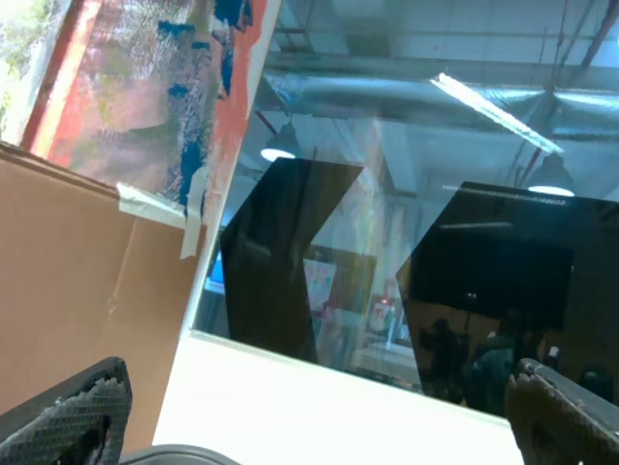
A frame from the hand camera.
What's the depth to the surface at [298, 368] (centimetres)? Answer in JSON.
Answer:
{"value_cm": 82.0}
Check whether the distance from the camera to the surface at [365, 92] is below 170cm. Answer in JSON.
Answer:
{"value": true}
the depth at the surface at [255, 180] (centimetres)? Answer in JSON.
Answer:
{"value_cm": 95.2}
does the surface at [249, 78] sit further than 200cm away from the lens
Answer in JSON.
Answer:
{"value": false}
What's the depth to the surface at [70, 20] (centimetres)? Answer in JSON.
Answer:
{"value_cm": 55.1}
